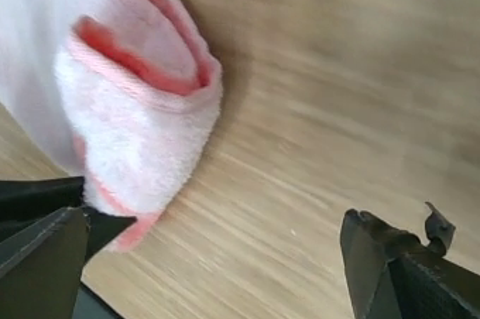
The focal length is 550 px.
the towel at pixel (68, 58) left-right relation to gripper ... left
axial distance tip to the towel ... 0.075 meters
